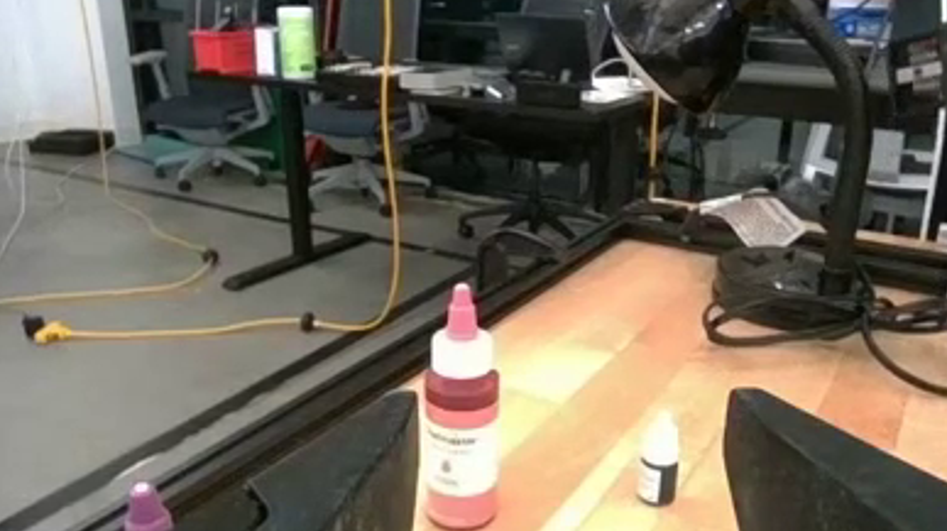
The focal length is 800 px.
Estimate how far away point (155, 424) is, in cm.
202.5
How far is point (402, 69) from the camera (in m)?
2.372
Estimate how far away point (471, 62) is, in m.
3.269
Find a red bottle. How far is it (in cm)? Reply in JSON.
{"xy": [461, 417], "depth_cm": 35.9}
